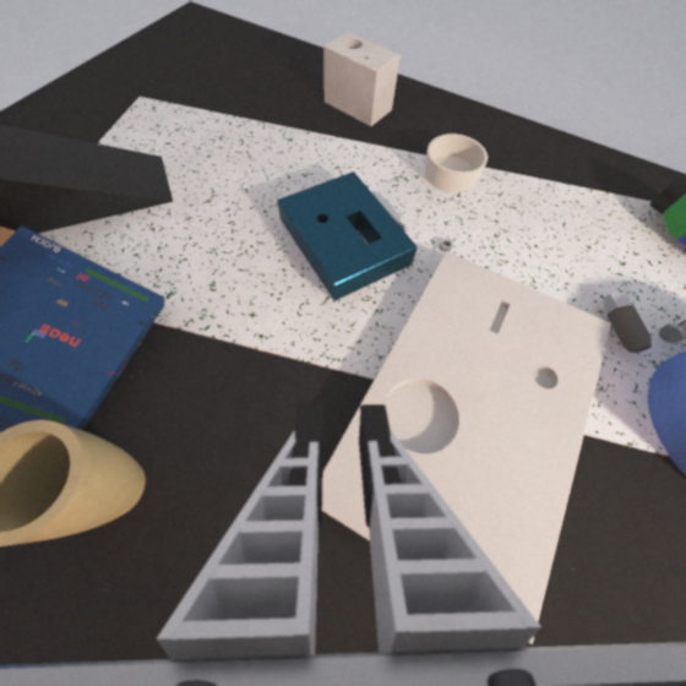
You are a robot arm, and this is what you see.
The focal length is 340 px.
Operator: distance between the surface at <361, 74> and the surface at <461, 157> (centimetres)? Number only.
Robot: 12.1
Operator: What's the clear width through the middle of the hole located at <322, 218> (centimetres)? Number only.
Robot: 0.9
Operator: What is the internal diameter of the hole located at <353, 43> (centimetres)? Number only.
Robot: 1.9
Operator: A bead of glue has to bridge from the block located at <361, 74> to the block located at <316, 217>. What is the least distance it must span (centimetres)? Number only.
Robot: 10.1
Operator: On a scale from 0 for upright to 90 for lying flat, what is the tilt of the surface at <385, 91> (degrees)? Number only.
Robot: 0
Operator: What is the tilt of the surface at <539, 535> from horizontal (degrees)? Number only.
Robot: 0
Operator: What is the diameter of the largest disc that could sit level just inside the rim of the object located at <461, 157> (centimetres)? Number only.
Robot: 4.9
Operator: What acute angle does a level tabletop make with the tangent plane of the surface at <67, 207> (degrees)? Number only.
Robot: 90
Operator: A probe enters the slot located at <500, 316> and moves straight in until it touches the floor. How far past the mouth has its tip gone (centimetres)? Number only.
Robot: 0.5
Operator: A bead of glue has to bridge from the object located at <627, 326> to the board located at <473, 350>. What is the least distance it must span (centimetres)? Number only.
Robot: 1.0
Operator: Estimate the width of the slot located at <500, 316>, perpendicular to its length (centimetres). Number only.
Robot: 0.6
